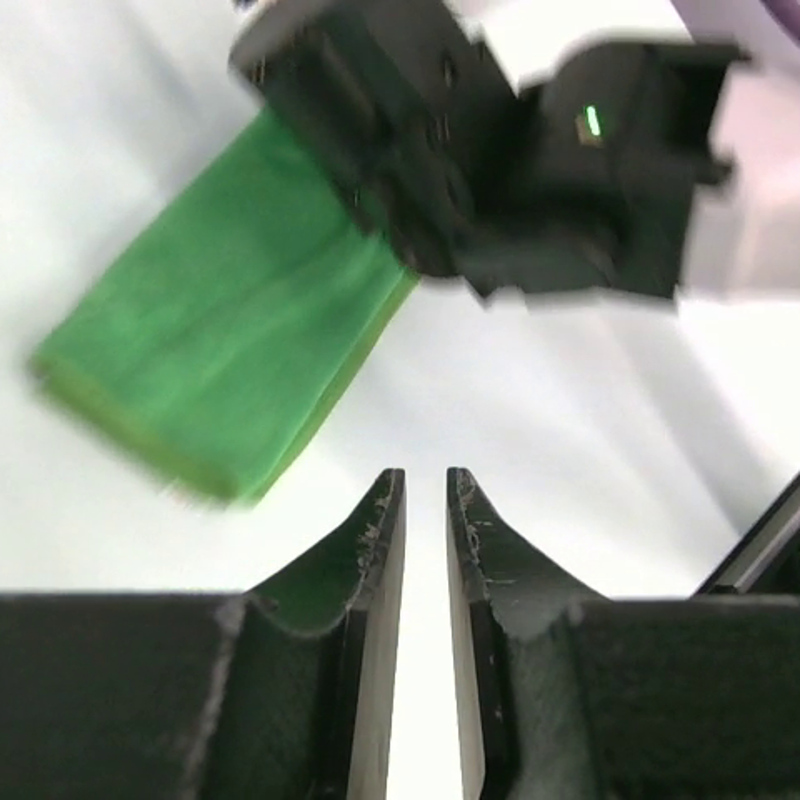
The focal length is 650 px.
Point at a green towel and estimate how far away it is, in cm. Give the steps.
Location: (209, 354)
Opposite edges: (139, 236), (331, 407)
Apparent span = sqrt((331 - 139)^2 + (407 - 236)^2) = 257 px
Actual span ≈ 14.6 cm
Distance = focal length * actual span / apparent span = 650 * 14.6 / 257 = 36.9 cm
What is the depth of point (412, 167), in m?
0.236
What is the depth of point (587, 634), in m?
0.034
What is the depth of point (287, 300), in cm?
39.4
